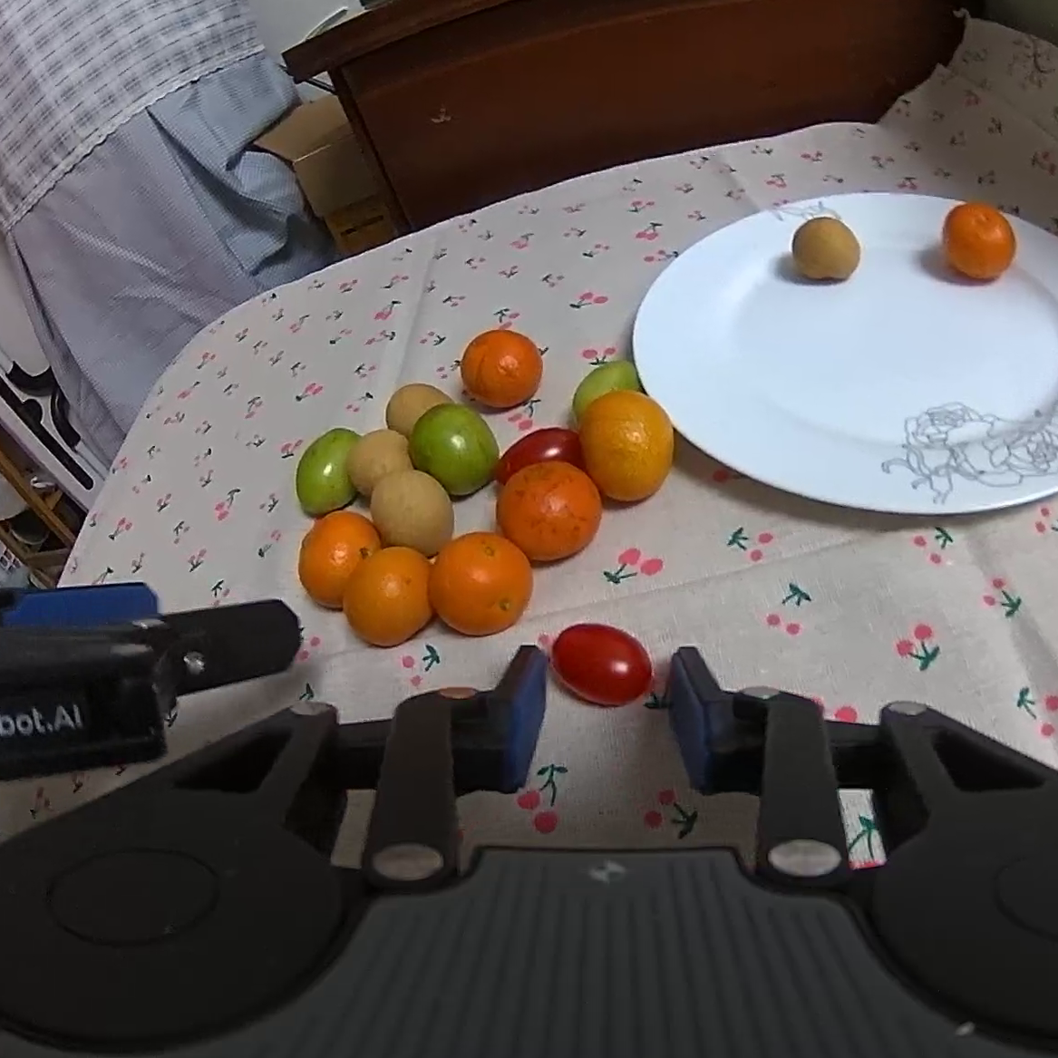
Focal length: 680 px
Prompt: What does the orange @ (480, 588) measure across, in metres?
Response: 0.030 metres

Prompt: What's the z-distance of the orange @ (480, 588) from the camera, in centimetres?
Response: 18.6 centimetres

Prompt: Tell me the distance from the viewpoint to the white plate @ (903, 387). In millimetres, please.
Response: 219 millimetres

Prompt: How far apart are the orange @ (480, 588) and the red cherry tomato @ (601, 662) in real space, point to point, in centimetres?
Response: 4.2 centimetres

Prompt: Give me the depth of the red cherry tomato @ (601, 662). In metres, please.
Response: 0.167 metres

